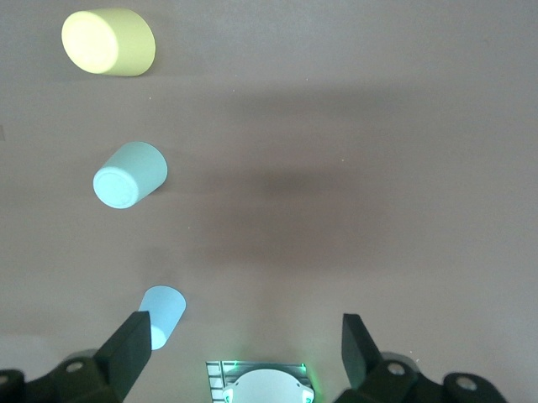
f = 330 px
Q: Once the picture is rotated 180 degrees, which would have the larger top-origin y pixel value, the yellow cup located at x=107, y=41 or the mint cup located at x=135, y=171?
A: The yellow cup
Q: Gripper shoves the yellow cup located at x=107, y=41 sideways, camera view: which way does it go, right or left?
A: Left
Q: If the robot's leftward approach in the camera view was meant to end in line with the yellow cup located at x=107, y=41, which error did it make, overshot or stopped short?
A: Stopped short
